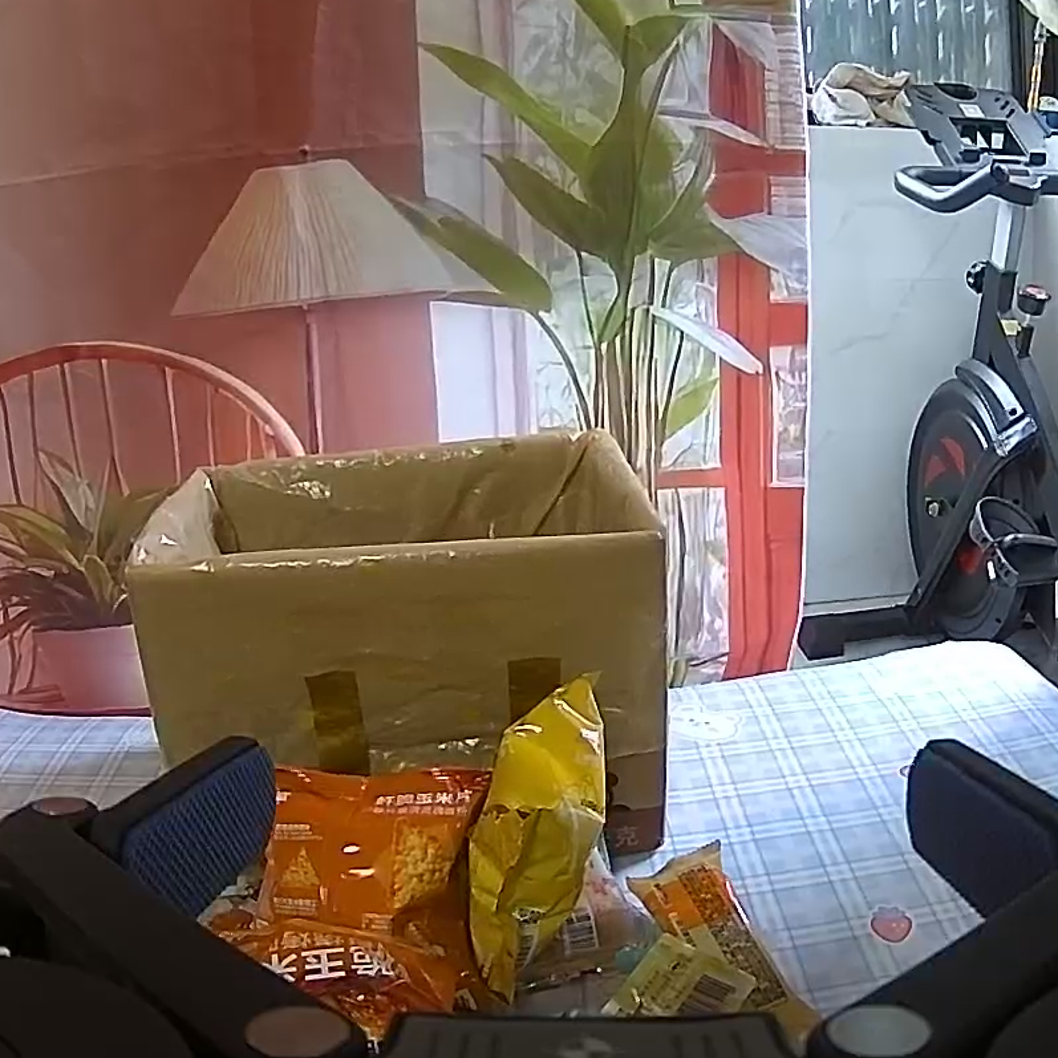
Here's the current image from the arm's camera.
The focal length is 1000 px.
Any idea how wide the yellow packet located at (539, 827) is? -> 2.2 in.
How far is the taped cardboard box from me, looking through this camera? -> 20.6 in.
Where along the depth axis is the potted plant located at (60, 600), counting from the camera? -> 31.7 in.
